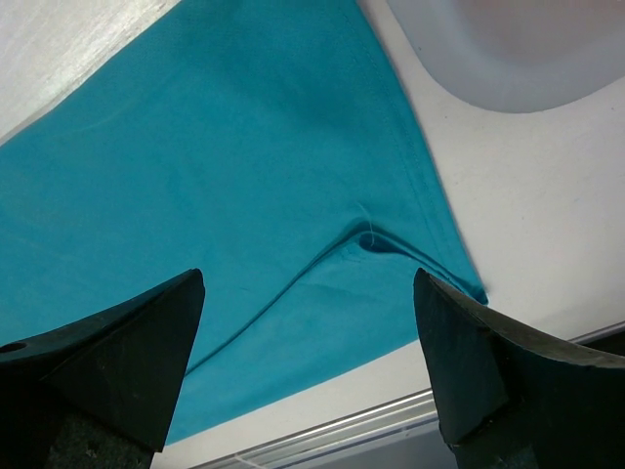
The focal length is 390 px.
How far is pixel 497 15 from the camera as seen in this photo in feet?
0.612

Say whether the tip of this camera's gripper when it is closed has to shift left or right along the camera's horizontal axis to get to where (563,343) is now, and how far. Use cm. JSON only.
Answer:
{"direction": "right", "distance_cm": 5.6}

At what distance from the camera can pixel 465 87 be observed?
0.686ft

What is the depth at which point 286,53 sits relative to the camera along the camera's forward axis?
0.641 ft

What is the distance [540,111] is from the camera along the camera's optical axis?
8.64 inches

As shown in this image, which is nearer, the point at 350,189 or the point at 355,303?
the point at 350,189

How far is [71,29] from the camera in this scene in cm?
18.5

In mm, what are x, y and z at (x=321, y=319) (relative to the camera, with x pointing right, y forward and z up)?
(1, 334, -76)

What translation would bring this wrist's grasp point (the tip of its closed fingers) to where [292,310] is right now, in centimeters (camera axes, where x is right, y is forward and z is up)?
(-1.8, 17.4, -4.7)

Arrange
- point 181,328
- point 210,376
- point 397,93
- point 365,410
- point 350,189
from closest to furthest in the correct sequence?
point 181,328, point 397,93, point 350,189, point 210,376, point 365,410

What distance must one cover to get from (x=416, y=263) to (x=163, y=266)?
0.191 metres

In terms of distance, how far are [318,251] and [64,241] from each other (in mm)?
181

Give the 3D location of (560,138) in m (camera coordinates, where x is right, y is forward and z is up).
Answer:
(0.145, 0.231, 0.057)

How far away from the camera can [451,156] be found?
0.237 m

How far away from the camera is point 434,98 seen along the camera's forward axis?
213 millimetres

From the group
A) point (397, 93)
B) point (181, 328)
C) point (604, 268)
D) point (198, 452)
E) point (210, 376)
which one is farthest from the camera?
point (198, 452)

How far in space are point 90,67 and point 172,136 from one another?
51 mm

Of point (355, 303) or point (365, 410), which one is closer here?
point (355, 303)

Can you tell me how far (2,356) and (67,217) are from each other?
0.219 metres

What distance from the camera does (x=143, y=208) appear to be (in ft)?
0.833

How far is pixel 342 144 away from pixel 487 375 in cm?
17.0

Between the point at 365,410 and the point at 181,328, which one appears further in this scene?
the point at 365,410

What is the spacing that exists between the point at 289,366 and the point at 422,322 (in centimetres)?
27.2

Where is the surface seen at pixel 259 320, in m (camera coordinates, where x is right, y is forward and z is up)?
(-0.053, 0.332, -0.076)

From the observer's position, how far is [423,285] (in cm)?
13.5

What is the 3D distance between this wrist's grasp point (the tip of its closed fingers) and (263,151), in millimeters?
109

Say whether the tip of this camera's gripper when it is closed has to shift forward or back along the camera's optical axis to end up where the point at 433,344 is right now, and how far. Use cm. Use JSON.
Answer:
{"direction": "back", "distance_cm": 2.7}
